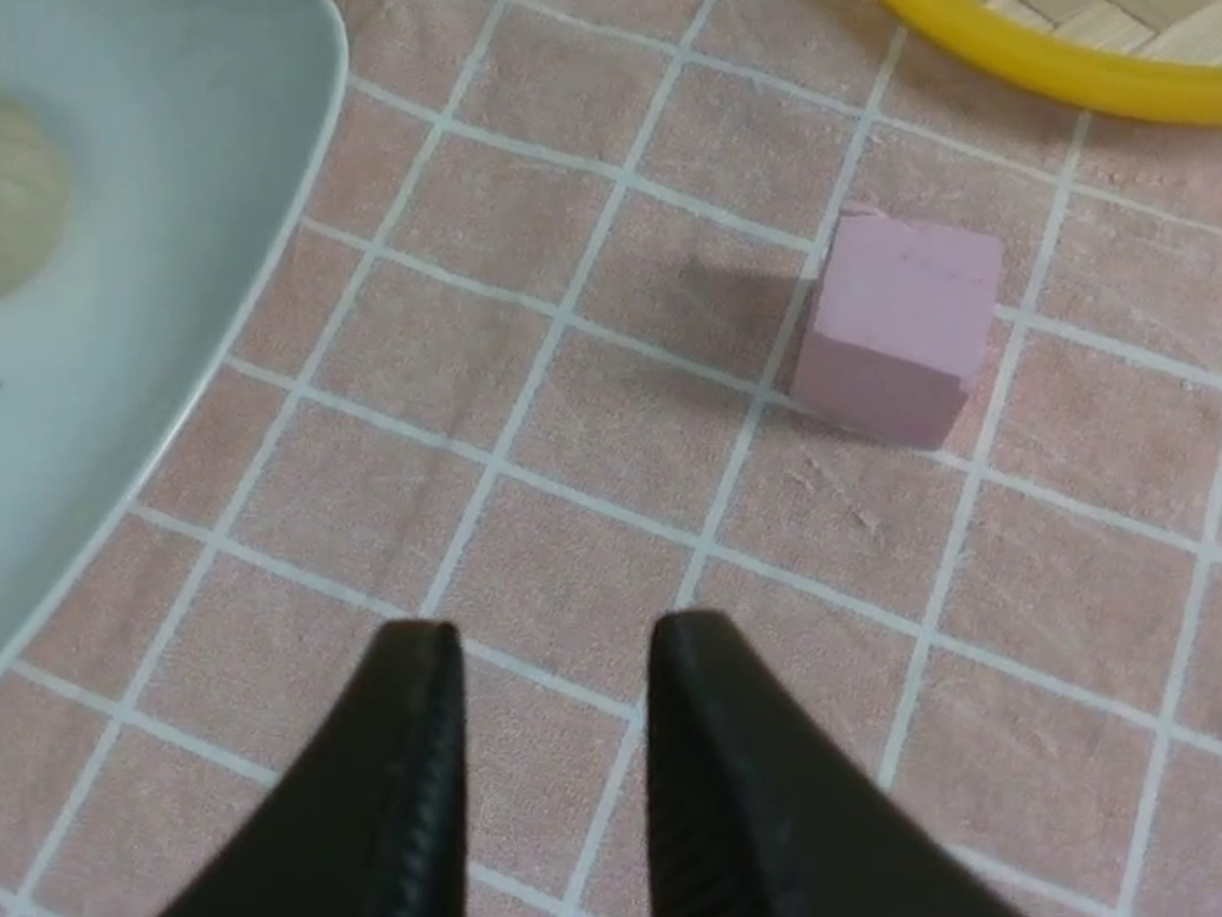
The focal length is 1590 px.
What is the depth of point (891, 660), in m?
0.322
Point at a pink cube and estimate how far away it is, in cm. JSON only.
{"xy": [891, 360], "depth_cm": 31.8}
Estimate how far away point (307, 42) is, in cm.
37.1
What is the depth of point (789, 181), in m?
0.379
